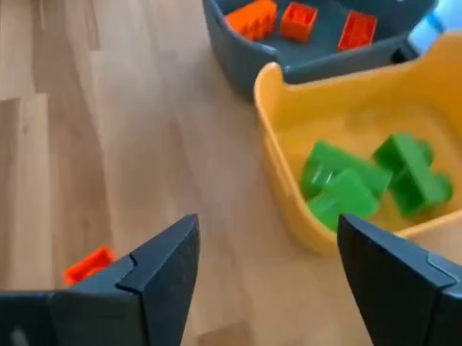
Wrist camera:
[request] Of the two upright gridlines in a rule-of-thirds overlay, which one, left or right, is more distant from the smooth yellow bin at (423, 97)?
[reply] Left.
[request] Dragging both straight at the camera, does the bright green block at (345, 197) reach it before the red-orange block at (299, 13)?
[reply] Yes.
[request] Should a stitched panorama frame go on the right or left edge to reveal more space on the side of the gripper opposite the bright green block at (345, 197)?
[reply] Left.
[request] If the bright green block at (345, 197) were removed, would the number of items to the right of the gripper, from the camera's view, go down?
[reply] Yes.
